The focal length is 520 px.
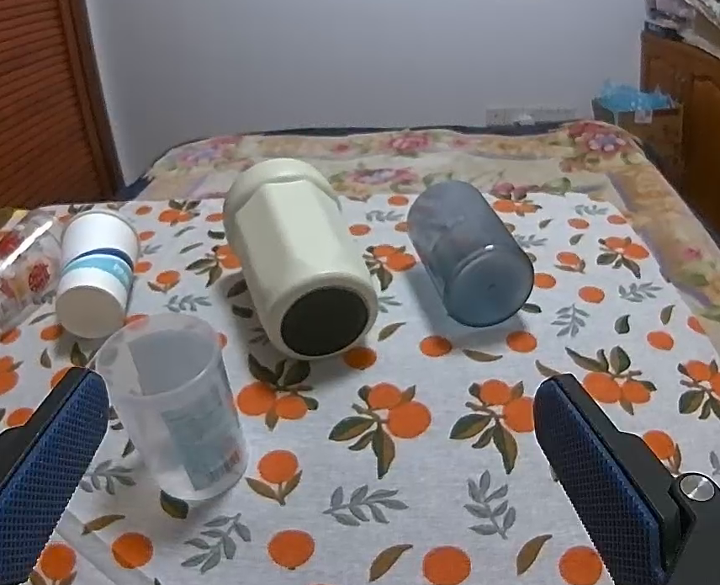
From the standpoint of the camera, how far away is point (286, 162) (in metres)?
0.368

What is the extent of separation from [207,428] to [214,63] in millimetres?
2250

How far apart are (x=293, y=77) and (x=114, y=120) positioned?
947 mm

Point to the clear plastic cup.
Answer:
(180, 404)

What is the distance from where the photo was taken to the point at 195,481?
0.753 ft

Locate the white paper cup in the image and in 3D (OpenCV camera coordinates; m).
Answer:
(96, 273), at (-0.183, -0.009, 0.327)

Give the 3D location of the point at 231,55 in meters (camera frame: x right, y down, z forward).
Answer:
(-0.565, -1.046, 2.076)

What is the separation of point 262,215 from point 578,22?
2195mm

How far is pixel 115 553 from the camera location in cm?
20.8

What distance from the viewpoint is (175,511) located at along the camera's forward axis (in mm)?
233

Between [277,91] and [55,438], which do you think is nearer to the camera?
[55,438]

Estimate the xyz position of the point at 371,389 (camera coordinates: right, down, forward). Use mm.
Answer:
(7, 57, 304)

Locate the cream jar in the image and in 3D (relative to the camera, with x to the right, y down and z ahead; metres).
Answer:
(302, 269), at (-0.032, -0.013, 0.289)

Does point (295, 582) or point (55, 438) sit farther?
point (295, 582)

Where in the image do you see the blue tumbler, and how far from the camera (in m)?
(470,265), 0.313 m

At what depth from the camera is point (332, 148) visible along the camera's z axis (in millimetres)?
1427

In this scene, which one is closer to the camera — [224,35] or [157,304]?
[157,304]

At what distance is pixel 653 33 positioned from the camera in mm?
1803

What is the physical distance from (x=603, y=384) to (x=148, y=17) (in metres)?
2.394

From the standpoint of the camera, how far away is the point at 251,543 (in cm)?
22.0

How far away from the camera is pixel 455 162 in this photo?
1.284 metres

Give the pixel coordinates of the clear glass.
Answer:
(12, 269)
